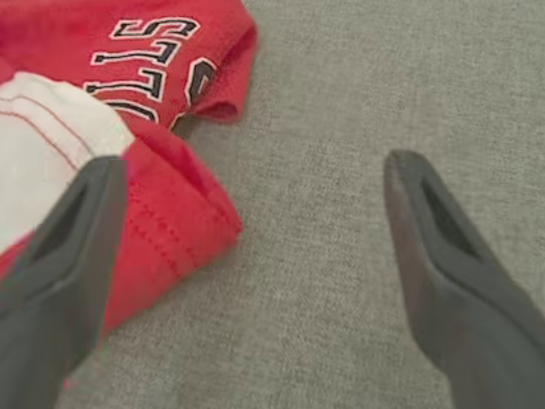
Operator: From the camera's point of view, is the surface at (470, 289) or the surface at (345, 121) farther away? Use a full sentence.
Robot: Between the surface at (345, 121) and the surface at (470, 289), the more distant from the lens is the surface at (345, 121).
Operator: How far back from the lens is the surface at (21, 320) (cm)? Use a full sentence.
Robot: Along the camera's viewing axis, the surface at (21, 320) is 7.9cm out.
Operator: what depth is the surface at (484, 155) at
Report lengths in cm. Use a full sentence.
Robot: The photo places the surface at (484, 155) at a depth of 20.7cm.
Operator: From the camera, how far is the surface at (323, 290) (cm)? Use a full sentence.
Robot: The estimated depth of the surface at (323, 290) from the camera is 18.0cm.
Operator: Quick one: the surface at (9, 203) nearer the lens than the surface at (450, 221)? Return a boolean.
Robot: false
